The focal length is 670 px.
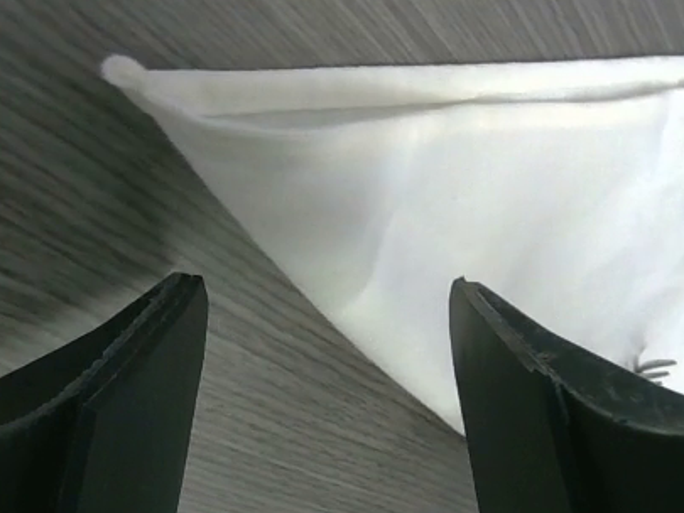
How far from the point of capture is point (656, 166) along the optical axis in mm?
272

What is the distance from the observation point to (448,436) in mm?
251

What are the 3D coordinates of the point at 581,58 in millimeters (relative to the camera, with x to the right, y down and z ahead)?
(82, -68, 222)

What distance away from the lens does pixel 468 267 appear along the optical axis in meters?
0.224

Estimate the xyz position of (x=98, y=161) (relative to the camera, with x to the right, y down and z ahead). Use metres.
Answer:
(-0.051, -0.020, 0.138)

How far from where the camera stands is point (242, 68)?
0.150 m

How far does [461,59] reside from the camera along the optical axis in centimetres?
18.9

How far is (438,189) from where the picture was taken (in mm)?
202

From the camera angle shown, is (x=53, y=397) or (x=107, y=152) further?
(x=107, y=152)

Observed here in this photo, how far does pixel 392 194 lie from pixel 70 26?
0.323 feet

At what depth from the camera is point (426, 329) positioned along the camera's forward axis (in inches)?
8.72

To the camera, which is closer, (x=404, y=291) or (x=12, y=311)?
(x=12, y=311)

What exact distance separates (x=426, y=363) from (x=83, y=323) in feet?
0.389

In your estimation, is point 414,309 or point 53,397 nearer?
point 53,397

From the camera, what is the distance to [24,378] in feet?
0.294

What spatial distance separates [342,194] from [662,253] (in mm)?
189

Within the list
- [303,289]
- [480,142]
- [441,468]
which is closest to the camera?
[303,289]

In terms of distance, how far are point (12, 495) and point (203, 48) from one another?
0.105m

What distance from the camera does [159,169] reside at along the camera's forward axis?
147mm

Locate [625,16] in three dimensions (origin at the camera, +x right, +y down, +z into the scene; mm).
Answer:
(100, -85, 228)

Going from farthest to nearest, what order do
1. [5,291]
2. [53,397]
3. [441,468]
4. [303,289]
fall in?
1. [441,468]
2. [303,289]
3. [5,291]
4. [53,397]

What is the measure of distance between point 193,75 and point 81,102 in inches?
0.97

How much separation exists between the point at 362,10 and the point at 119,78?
0.209 feet
